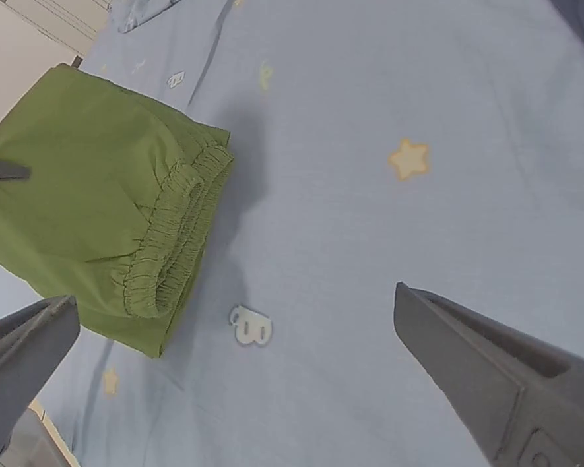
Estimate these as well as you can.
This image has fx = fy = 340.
Question: If you measured straight from point (350, 74) to point (283, 355) with a ruler, what would you get? No need to be exact.
Answer: Roughly 28 cm.

Question: Check which of point (533, 96) and point (326, 119) is farther from the camera.
Answer: Point (326, 119).

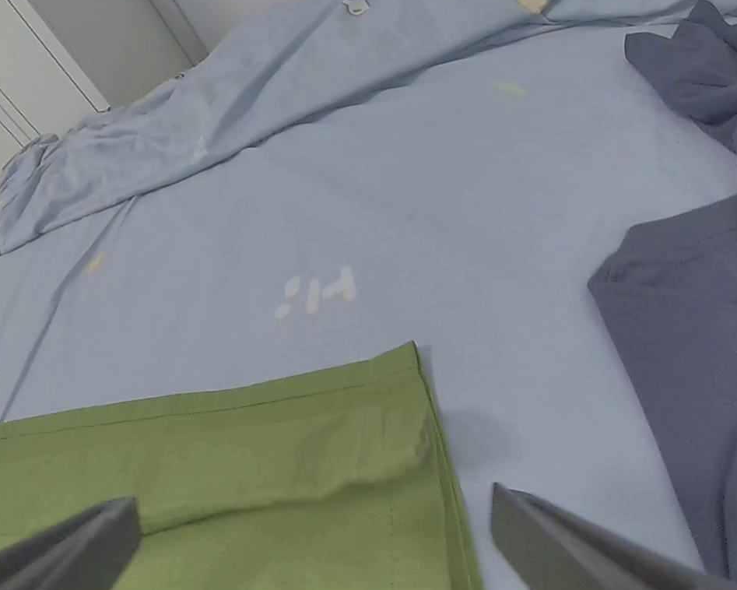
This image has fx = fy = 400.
Question: If you measured straight from point (217, 440) to point (47, 282) with a ruler, what would you get? No need to be exact.
Answer: Roughly 40 cm.

Question: Check which of point (146, 191) and point (268, 272) is farther from the camera.
Answer: Point (146, 191).

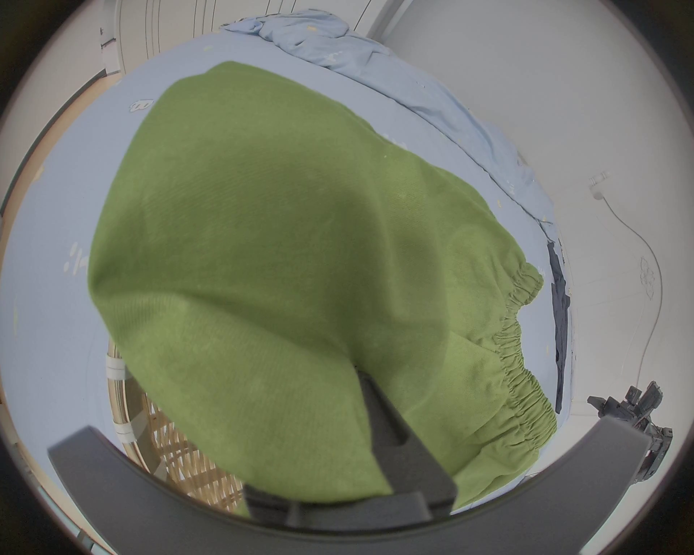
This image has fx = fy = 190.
Question: If you measured straight from point (476, 134) to point (508, 205) with a ruler, what would you get? No need to be exact.
Answer: Roughly 23 cm.

Question: Check which of point (435, 140) and point (468, 134) is farther from the camera.
Answer: Point (468, 134).

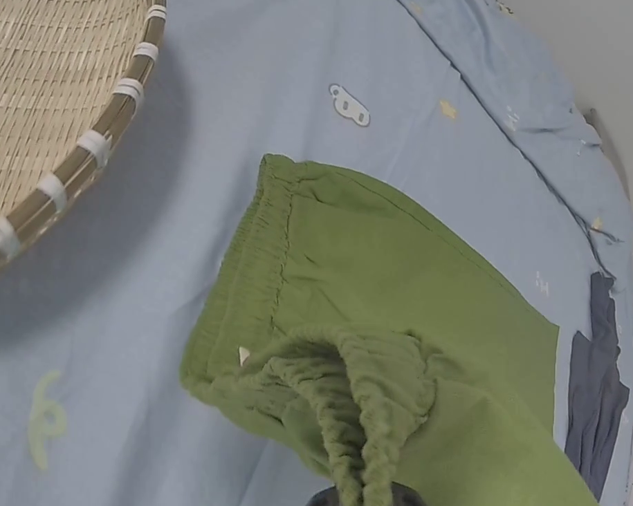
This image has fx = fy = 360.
Question: If you measured straight from point (120, 335) to point (334, 301) with a ruler, what would you get? No need to be exact.
Answer: Roughly 14 cm.

Question: Check which of point (387, 191) and point (494, 126) is farther from the camera.
Answer: Point (494, 126).

